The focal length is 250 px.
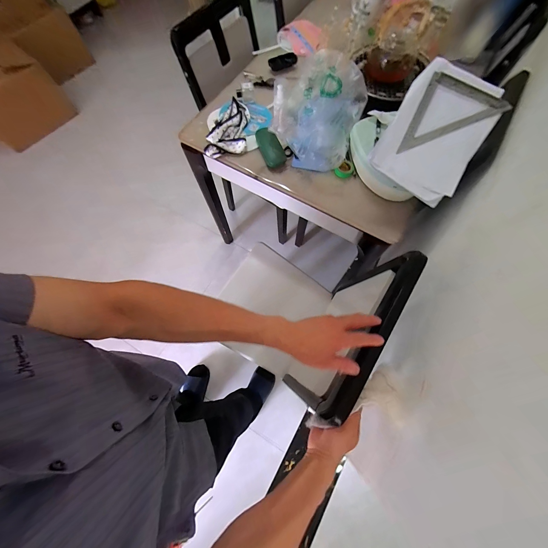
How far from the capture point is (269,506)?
36.3 cm

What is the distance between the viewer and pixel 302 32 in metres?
0.998

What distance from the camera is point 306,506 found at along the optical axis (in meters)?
0.359

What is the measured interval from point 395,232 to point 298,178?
342 millimetres

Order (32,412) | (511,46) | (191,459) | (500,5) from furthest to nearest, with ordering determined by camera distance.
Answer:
(511,46), (500,5), (191,459), (32,412)

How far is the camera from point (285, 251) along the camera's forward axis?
5.274 ft

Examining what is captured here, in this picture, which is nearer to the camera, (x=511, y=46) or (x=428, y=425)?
(x=428, y=425)

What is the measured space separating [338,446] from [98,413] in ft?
1.158

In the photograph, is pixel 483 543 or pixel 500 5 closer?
pixel 483 543

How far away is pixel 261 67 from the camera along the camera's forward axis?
3.224 feet

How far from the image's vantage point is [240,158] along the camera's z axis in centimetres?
82.8

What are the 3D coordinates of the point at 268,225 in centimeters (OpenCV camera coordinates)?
(-3.7, -31.6, 160.1)

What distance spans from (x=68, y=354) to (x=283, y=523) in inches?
14.02

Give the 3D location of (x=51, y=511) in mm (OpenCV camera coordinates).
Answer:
(-164, 174, 181)

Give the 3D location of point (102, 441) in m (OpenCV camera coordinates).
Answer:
(-0.177, 0.173, 0.254)

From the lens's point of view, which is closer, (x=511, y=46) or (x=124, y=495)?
(x=124, y=495)

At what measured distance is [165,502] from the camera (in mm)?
337

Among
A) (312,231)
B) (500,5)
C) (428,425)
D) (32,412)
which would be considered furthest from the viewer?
(312,231)

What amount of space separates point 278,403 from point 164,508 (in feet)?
3.052

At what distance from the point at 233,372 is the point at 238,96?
1197 millimetres

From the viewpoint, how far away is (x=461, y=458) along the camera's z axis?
0.989ft

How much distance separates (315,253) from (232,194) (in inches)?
25.32

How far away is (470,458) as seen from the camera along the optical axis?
0.298 meters
